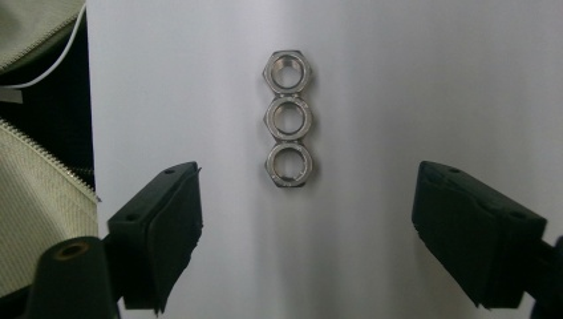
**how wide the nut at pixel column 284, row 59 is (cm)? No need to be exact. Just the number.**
2

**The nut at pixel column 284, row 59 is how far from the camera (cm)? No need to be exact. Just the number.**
14

